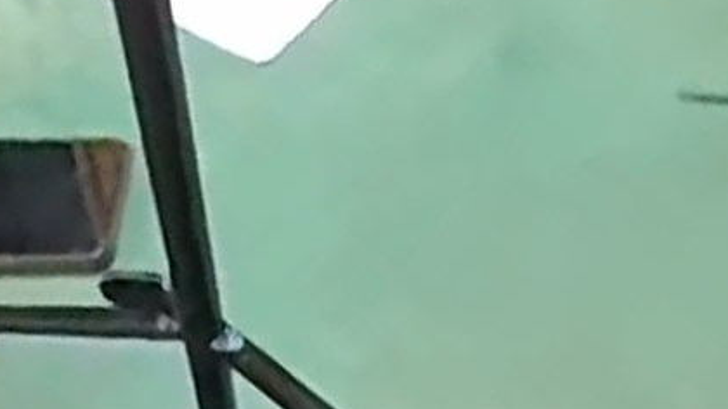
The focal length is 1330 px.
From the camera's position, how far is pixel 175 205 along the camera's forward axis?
0.898ft

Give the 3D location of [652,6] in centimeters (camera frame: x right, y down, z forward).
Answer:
(15.2, -10.5, 70.3)

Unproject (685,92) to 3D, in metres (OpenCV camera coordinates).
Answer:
(0.162, -0.056, 0.672)

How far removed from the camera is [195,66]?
2.081ft

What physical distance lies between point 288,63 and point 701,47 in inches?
8.35

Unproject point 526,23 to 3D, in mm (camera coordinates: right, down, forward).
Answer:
(86, -96, 706)

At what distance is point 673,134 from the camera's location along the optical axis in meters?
0.658

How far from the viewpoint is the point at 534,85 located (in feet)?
2.246

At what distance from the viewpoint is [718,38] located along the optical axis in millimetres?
687

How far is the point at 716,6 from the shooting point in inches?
27.44

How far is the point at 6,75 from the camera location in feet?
2.288

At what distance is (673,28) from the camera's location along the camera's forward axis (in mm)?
694

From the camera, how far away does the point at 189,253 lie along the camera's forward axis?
0.943ft
